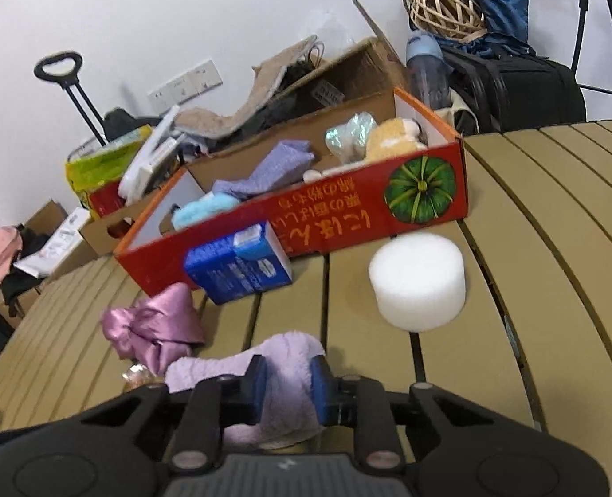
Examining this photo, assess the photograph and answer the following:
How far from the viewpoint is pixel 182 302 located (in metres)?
0.237

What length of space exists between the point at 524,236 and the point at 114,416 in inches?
10.32

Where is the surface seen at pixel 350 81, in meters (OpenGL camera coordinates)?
(0.079, 0.292, -0.519)

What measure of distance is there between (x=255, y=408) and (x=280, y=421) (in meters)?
0.041

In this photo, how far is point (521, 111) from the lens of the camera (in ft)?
1.576

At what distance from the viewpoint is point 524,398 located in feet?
0.413

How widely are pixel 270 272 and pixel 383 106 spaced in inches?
11.20

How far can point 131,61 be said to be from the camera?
2.741 ft

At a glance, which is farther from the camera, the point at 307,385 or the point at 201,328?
the point at 201,328

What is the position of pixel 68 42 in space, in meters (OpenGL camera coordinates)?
(-0.804, 0.765, -0.763)

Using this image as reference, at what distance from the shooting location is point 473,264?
20.9 centimetres

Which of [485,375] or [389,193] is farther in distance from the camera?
[389,193]

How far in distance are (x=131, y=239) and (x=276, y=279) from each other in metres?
0.172

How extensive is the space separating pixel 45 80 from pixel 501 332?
102.4cm

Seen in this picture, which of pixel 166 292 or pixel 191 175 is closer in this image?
pixel 166 292

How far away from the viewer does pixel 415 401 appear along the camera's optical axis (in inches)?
3.23

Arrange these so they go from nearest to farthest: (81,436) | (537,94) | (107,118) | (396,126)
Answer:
(81,436) < (396,126) < (537,94) < (107,118)

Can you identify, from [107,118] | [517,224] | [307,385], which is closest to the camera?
[307,385]

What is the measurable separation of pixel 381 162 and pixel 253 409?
186 mm

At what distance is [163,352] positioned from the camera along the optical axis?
21.4cm

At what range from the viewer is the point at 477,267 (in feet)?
0.674

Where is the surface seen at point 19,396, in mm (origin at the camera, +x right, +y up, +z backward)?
(-395, -191, -290)

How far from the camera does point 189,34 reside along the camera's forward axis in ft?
2.588
